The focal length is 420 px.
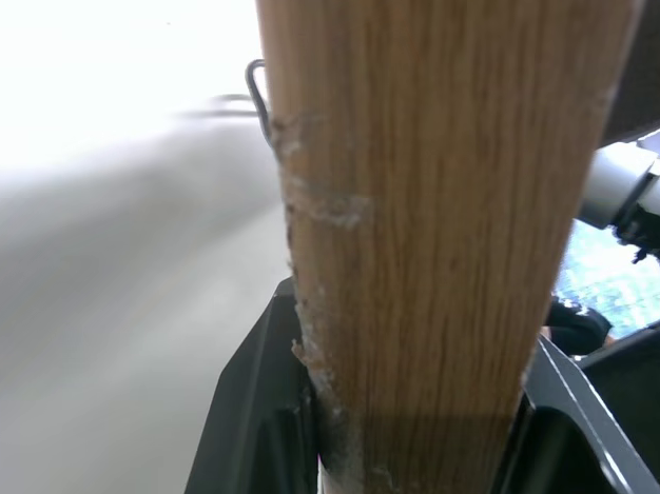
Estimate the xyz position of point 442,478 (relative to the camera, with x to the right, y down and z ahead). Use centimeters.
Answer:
(1.7, 3.6, 6.4)

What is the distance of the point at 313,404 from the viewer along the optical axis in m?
0.062

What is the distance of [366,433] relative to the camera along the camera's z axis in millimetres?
61

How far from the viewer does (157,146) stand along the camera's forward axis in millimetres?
226

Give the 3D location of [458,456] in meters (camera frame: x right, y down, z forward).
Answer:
(0.019, 0.032, 0.062)

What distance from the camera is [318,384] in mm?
61

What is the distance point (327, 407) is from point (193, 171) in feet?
0.677

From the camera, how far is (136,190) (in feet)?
0.670

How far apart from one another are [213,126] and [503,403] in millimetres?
251

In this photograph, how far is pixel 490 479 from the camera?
0.063m

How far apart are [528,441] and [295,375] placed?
1.42 inches

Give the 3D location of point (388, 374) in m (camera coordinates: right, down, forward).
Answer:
(0.008, 0.018, 0.057)

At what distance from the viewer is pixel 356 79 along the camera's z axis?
0.048 metres

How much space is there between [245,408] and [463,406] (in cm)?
3.1

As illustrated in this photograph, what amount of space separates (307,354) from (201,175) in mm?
205

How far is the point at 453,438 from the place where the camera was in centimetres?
6.1

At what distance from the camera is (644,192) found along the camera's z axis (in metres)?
0.289

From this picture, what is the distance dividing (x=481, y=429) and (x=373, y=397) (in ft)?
0.056
